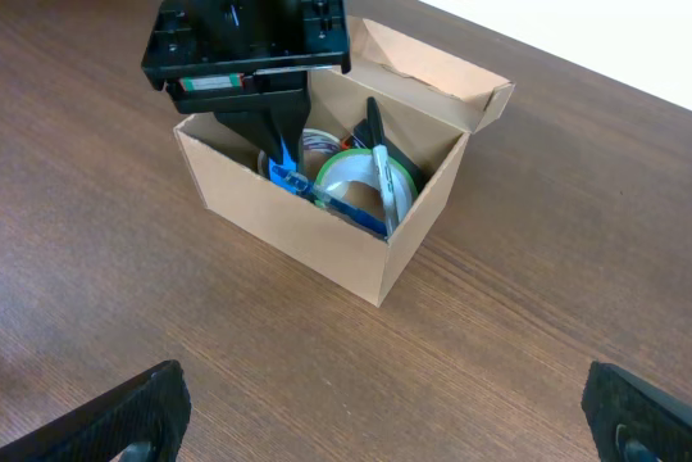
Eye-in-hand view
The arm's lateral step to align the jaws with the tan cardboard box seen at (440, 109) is 4.4 cm to the right.
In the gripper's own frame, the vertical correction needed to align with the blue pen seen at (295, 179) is 2.9 cm down.
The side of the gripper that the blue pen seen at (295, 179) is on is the left.
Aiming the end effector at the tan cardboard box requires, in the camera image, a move up.
